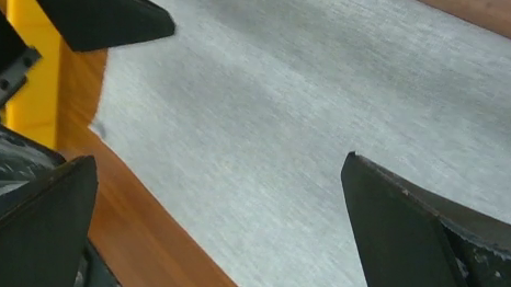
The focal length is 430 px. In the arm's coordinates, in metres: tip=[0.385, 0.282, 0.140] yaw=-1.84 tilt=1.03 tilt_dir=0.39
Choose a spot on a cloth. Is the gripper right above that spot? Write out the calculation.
Cloth: pixel (297, 64)
Where the gripper would land: (380, 125)
Gap right in the image ≈ -0.054 m
Gap up in the image ≈ 0.032 m
Image right, in the arm's axes = (cos(yaw), sin(yaw)) = (cos(-1.84), sin(-1.84)) = (-0.266, -0.964)
Image up, in the arm's axes = (-sin(yaw), cos(yaw)) = (0.964, -0.266)
Move = gap right · image right + gap up · image up = -0.054 · (-0.266, -0.964) + 0.032 · (0.964, -0.266) = (0.045, 0.044) m
New position = tip + move = (0.385, 0.282) + (0.045, 0.044) = (0.430, 0.326) m
Length of the move = √(0.045² + 0.044²) = 0.063 m
Lined up (within 0.02 m)? 0.063 ≥ 0.02, so no
